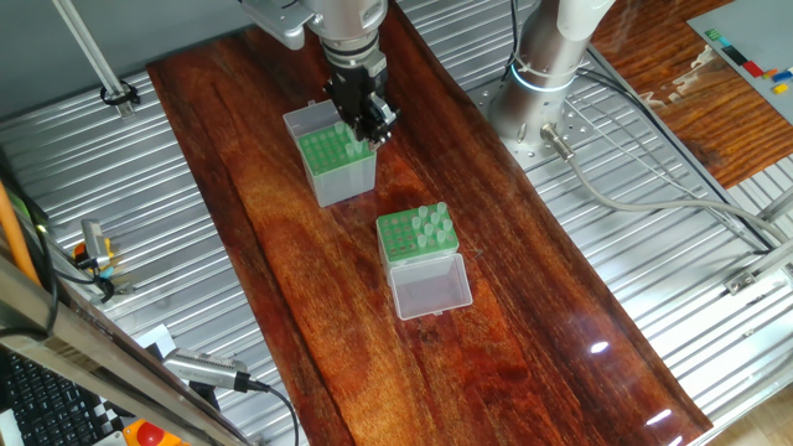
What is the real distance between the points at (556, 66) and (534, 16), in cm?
9.8
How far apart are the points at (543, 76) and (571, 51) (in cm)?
7.1
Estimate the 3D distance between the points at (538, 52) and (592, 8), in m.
0.127
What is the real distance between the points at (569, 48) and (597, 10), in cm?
8.3
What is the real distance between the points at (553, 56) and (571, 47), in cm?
3.4
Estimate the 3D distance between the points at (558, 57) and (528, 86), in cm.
9.2
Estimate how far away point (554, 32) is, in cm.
95.9
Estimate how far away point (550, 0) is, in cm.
91.3
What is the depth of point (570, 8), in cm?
88.9
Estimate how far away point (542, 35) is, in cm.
98.0
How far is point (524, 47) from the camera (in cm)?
103.1
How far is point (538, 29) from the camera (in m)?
0.980
